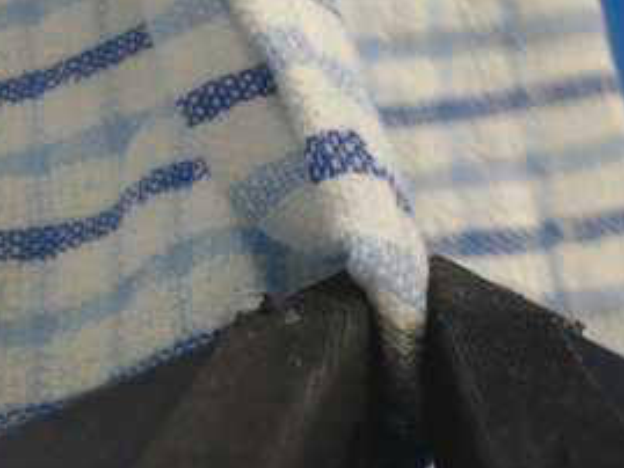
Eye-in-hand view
Does the camera see the spot at (492, 158) at a greater distance than the spot at (182, 436)?
(A) No (B) Yes
B
Which would the camera see as farther away: the spot at (374, 355) or the spot at (40, 448)?
(A) the spot at (374, 355) (B) the spot at (40, 448)
A
Tell me the distance from the viewpoint to the spot at (168, 455).
(A) 10 centimetres (B) 2 centimetres (C) 5 centimetres (D) 20 centimetres
A
What's the camera's distance to the spot at (423, 348)?
(A) 8 centimetres (B) 2 centimetres (C) 4 centimetres (D) 14 centimetres
D
